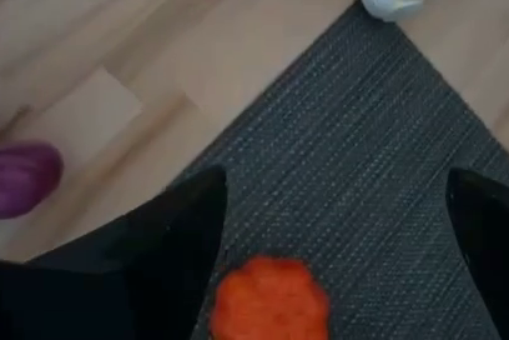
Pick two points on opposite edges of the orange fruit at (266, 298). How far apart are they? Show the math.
True size ≈ 7.2 cm
Opposite edges: (215, 298), (327, 298)
Size in the image = 327 − 215 = 112 px
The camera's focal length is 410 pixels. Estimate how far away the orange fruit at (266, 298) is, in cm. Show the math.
Distance from the camera = focal length × true size ÷ size in the image = 410 × 7.2 ÷ 112 = 26.4 cm
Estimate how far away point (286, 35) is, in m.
0.325
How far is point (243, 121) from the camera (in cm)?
30.7
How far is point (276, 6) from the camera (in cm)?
32.4
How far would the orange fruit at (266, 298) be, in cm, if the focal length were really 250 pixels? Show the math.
Distance from the camera = focal length × true size ÷ size in the image = 250 × 7.2 ÷ 112 = 16.1 cm
